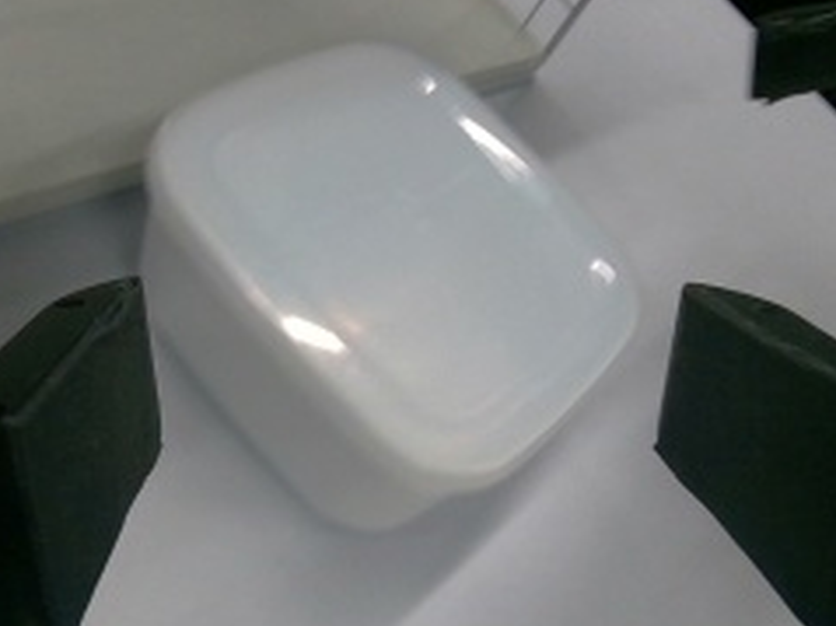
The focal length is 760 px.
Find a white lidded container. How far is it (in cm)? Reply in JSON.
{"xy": [390, 264], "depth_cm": 19.2}
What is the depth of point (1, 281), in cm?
22.0
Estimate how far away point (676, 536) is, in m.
0.27
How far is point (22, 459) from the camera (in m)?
0.07
